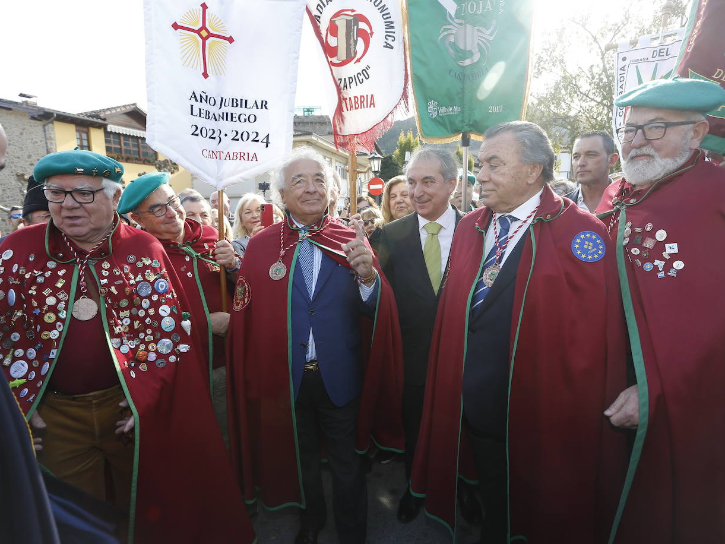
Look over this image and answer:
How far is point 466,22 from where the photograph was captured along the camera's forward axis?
10.2 feet

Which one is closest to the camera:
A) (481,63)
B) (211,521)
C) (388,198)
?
(211,521)

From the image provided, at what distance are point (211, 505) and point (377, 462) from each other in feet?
5.47

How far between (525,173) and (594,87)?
16.9 metres

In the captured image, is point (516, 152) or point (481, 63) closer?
point (516, 152)

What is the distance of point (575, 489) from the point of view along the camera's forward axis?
2159 mm

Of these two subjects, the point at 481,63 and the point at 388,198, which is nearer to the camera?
the point at 481,63

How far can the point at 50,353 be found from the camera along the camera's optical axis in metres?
2.20

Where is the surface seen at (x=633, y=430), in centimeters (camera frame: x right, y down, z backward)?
(156, 91, -229)

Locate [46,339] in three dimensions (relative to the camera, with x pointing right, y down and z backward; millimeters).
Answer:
(-1712, 365, -2204)

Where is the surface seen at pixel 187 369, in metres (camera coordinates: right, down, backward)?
(-1.06, 0.59, -2.47)

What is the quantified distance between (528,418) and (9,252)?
3.01 m

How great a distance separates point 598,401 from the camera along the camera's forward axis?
2.12 m

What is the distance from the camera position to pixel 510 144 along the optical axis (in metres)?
2.33

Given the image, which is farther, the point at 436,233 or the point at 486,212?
the point at 436,233

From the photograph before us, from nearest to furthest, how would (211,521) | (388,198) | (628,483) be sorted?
(628,483)
(211,521)
(388,198)

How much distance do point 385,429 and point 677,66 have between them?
321 centimetres

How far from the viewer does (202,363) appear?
267 centimetres

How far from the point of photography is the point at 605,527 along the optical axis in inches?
85.9

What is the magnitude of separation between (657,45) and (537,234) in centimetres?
372

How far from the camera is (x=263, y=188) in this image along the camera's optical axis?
1046cm

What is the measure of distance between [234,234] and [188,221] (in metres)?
1.77

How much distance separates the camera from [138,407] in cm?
226
